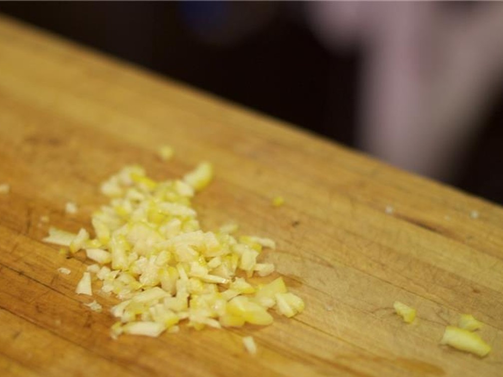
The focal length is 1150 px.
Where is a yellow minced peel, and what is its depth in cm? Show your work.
Position in the image: (172, 259)
Edge pixels: (52, 227), (292, 315)
Size in pixels = √((292 - 52)² + (315 - 227)²) = 256 px
Real size ≈ 7.5 cm
Depth = focal length × real size / size in pixels = 1150 × 7.5 / 256 = 33.7 cm
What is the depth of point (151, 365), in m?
0.31
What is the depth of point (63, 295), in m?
0.33
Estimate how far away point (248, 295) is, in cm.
33.3
